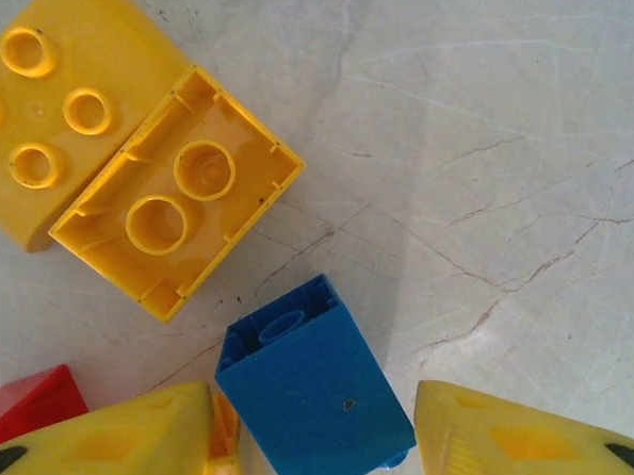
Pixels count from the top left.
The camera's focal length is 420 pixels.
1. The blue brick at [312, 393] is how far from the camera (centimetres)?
The depth is 8.8 cm.
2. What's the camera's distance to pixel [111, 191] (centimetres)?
Approximately 9.1 cm.
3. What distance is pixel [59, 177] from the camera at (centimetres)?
That's 8.8 cm.
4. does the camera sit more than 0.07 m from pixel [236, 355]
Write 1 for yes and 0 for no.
1
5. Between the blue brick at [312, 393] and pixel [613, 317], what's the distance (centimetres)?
About 10.5 cm.
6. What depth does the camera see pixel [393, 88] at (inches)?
It's about 4.5 in away.
